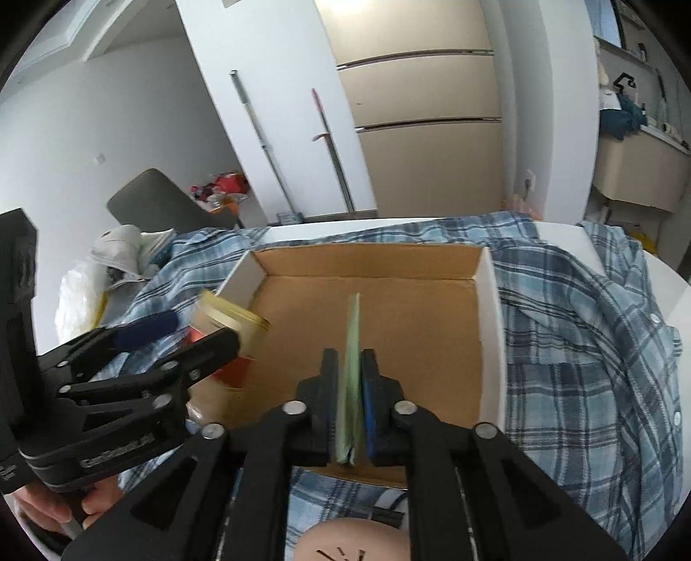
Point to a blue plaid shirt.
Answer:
(582, 337)

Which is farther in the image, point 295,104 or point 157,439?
point 295,104

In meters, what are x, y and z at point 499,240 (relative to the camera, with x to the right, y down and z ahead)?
(0.164, -0.051, 0.243)

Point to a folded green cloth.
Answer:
(352, 380)

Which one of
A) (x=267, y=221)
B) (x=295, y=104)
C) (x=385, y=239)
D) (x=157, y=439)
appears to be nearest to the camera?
(x=157, y=439)

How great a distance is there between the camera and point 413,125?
2.473 feet

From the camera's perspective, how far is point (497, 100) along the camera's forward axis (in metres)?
0.592

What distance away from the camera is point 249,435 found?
6.4cm

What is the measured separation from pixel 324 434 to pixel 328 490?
113 millimetres

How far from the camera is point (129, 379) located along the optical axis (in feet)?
0.261

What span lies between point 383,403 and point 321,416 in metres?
0.020

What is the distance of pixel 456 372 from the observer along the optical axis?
175 mm

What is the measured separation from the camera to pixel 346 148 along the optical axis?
1355mm

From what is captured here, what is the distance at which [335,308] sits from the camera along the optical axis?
0.801 ft

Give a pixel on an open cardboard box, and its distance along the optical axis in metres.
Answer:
(367, 263), 0.247 metres

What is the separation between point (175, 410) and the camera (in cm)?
7.4

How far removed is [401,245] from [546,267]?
144 mm

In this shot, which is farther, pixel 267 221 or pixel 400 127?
pixel 267 221

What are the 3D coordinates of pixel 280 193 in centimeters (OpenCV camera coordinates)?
(-42.7, -63.3, 166.8)

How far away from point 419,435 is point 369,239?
0.836 feet
